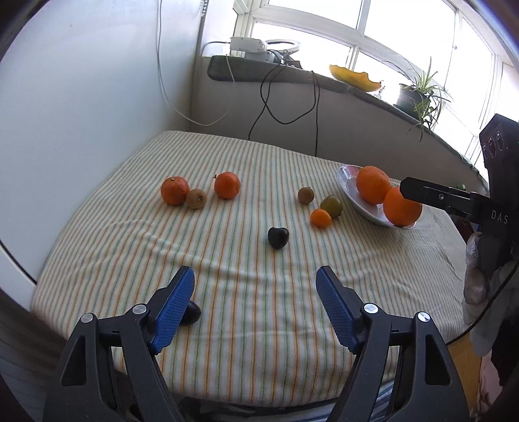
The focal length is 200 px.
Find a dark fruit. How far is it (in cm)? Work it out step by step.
Pixel: (278, 236)
Opposite edges: (267, 238), (288, 238)
Size in pixels = 288 - 267 = 21 px
True size ≈ 2.3 cm
Distance = focal length · true size / size in pixels = 200 · 2.3 / 21 = 21.9 cm
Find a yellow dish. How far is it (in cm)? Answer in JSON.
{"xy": [357, 80], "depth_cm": 44.2}
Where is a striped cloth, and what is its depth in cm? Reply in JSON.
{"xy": [262, 345], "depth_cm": 14.2}
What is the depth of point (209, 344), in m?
0.135
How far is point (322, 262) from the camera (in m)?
0.217
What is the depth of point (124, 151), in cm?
29.9
